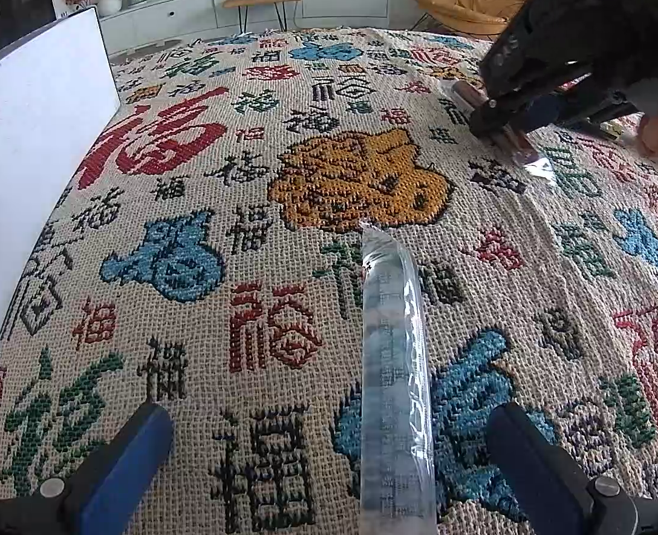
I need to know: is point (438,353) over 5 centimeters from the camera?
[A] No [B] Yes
B

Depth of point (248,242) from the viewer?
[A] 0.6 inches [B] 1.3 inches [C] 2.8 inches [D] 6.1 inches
D

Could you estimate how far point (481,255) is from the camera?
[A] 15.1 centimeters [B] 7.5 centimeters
A

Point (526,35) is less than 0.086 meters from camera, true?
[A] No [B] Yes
A

